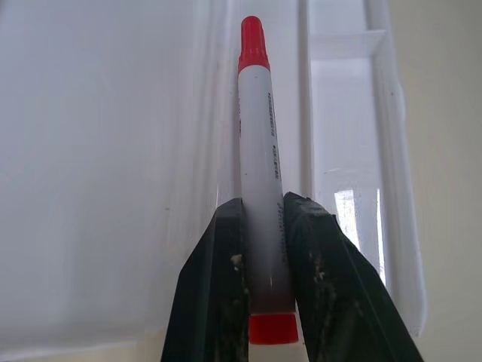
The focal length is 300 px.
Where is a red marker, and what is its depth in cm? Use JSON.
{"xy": [272, 299], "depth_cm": 7.9}
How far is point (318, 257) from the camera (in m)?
0.064
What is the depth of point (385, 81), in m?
0.145
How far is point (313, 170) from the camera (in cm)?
13.7
